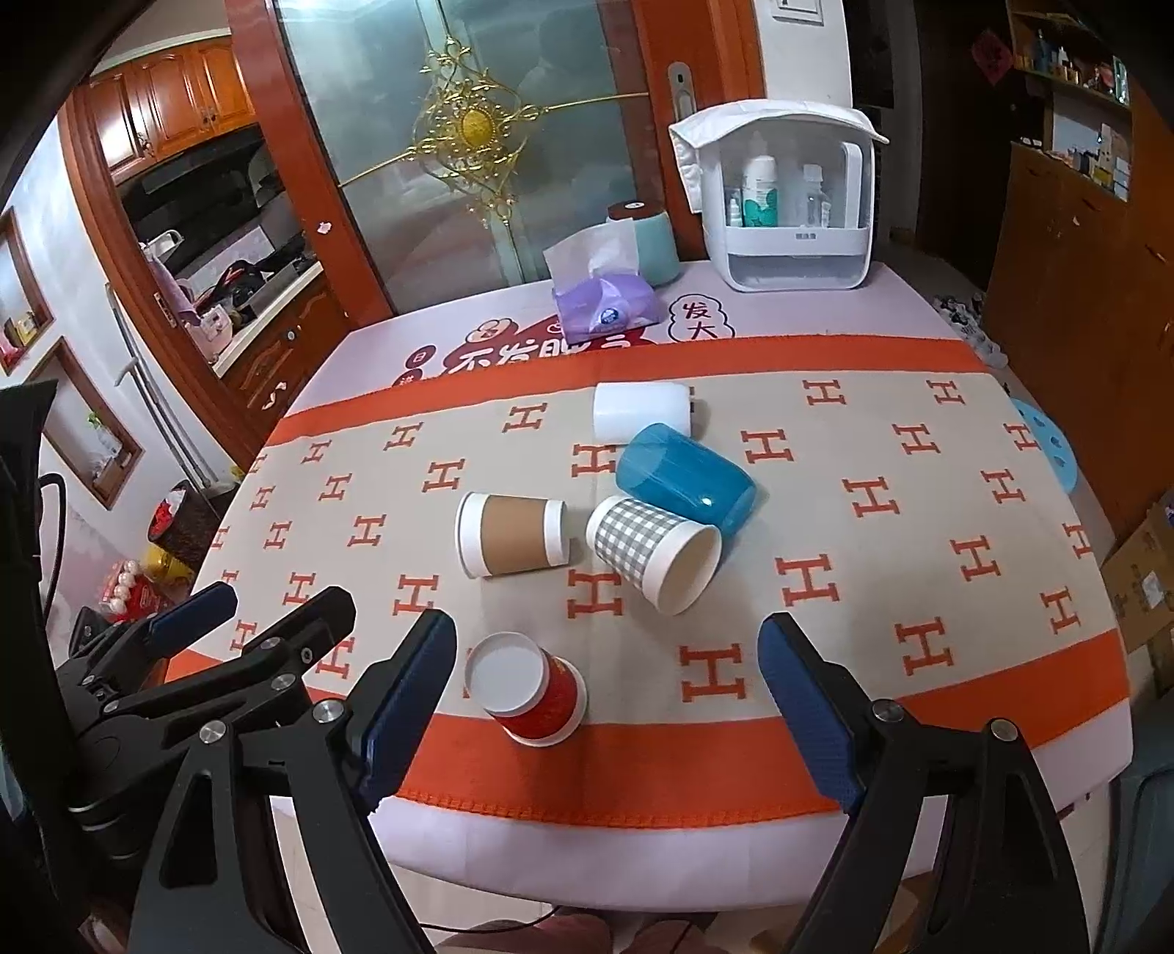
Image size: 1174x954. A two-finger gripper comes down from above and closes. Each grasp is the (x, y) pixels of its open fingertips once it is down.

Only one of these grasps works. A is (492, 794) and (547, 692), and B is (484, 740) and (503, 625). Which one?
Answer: B

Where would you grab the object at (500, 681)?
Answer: [[492, 733], [558, 644]]

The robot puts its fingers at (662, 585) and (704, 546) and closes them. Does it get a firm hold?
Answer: No

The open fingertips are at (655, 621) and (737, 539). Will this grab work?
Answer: No

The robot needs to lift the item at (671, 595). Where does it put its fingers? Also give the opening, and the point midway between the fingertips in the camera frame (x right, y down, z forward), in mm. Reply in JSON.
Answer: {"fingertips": [[607, 583], [675, 511]], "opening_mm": 82, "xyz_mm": [28, 32, 347]}

